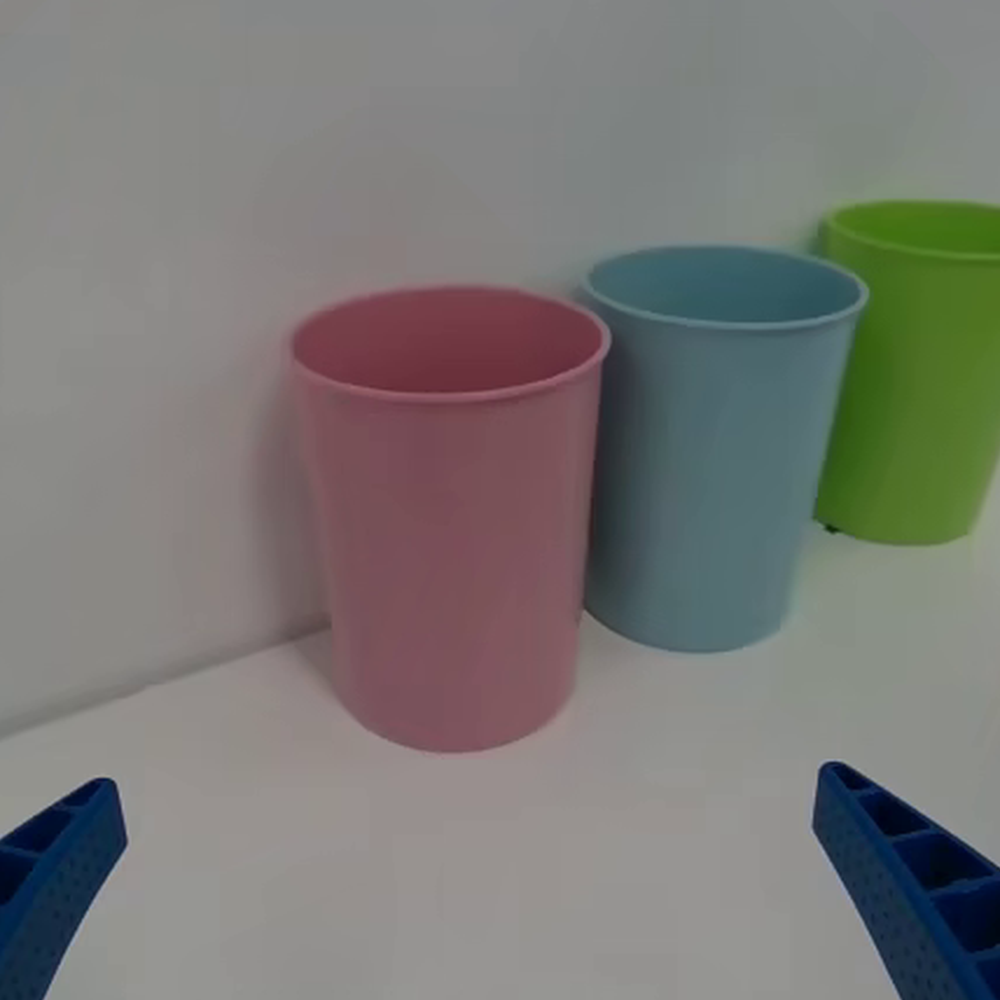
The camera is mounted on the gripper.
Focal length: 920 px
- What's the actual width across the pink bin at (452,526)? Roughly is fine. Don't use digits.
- fourteen centimetres
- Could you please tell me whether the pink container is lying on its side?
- No, it's upright
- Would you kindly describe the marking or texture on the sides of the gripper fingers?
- Small dots
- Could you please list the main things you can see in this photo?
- Three bins, white surface, wall, blue gripper fingers
